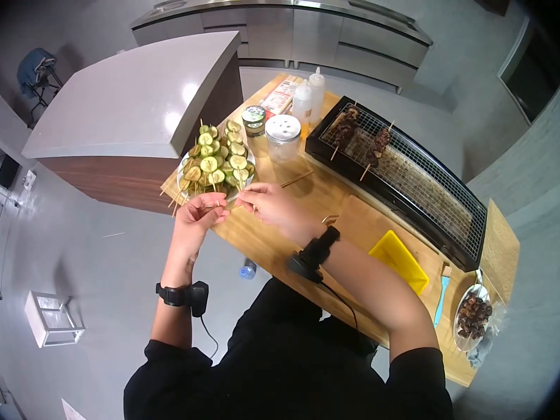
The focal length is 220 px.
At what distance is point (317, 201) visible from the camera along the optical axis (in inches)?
20.48

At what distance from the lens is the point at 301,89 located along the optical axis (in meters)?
0.453

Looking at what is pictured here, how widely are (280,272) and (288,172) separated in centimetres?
25.1

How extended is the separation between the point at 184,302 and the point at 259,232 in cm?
22.7

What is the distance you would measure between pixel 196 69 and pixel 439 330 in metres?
2.368

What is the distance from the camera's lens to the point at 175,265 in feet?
1.134

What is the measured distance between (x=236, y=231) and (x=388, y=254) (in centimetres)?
36.0

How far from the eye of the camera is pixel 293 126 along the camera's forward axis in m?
0.482

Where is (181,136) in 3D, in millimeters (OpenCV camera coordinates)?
(-254, -193, 496)

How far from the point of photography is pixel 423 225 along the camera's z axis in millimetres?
465

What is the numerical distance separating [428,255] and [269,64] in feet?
7.057

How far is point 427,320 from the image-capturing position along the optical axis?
0.242 metres

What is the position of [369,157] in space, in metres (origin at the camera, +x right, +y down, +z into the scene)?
(0.216, -0.127, 0.480)

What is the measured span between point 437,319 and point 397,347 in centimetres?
33.0

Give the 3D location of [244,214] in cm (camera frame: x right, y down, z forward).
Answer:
(-8.5, 0.9, 50.5)

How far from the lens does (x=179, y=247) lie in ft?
1.149

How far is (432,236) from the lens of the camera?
1.531 ft

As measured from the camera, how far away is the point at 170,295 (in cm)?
33.8
